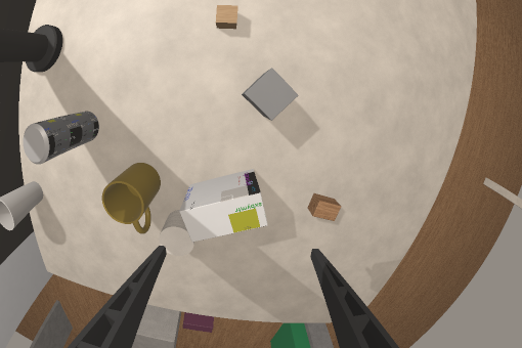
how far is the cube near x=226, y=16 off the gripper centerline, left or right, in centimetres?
Left 1.8 centimetres.
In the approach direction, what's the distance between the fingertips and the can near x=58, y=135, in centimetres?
13.8 centimetres.
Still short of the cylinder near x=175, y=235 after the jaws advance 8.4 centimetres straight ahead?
Yes.
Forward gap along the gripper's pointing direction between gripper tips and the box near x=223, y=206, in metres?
0.170 metres.
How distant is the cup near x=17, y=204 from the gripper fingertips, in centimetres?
44.4 centimetres.
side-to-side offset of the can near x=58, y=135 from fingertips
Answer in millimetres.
Left 226 millimetres.
